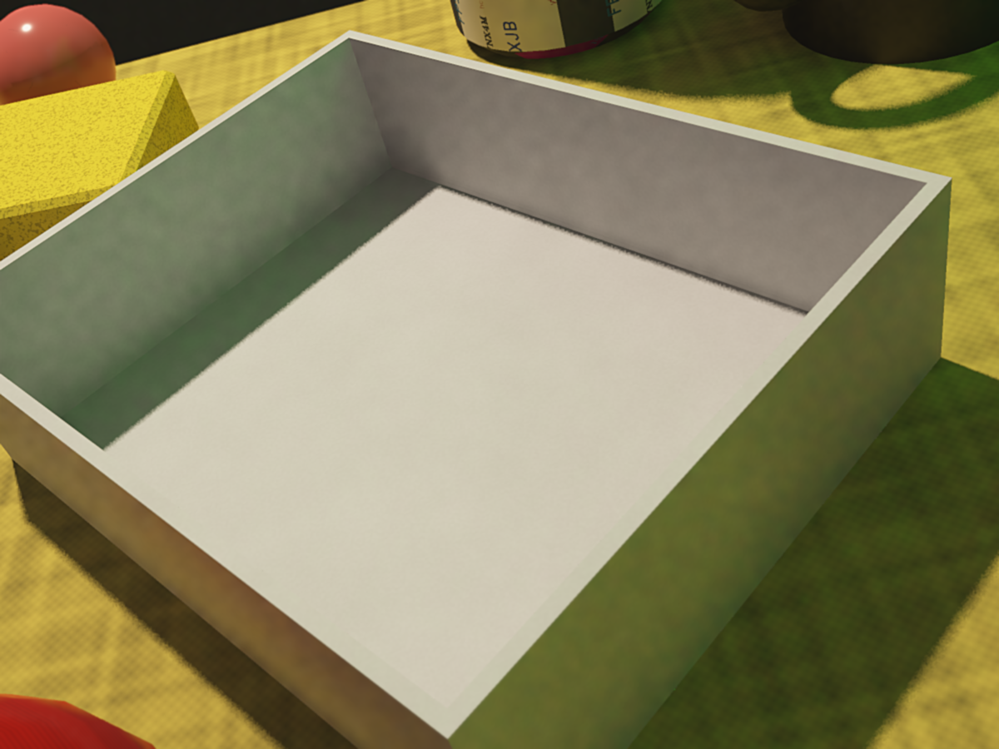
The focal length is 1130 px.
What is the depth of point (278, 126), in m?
0.295
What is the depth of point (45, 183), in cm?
31.3
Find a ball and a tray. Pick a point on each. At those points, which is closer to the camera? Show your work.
Ball: pixel (51, 53), depth ≈ 37.1 cm
Tray: pixel (469, 382), depth ≈ 25.4 cm
Comparison: 25.4 < 37.1
Answer: tray
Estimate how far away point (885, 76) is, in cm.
31.3
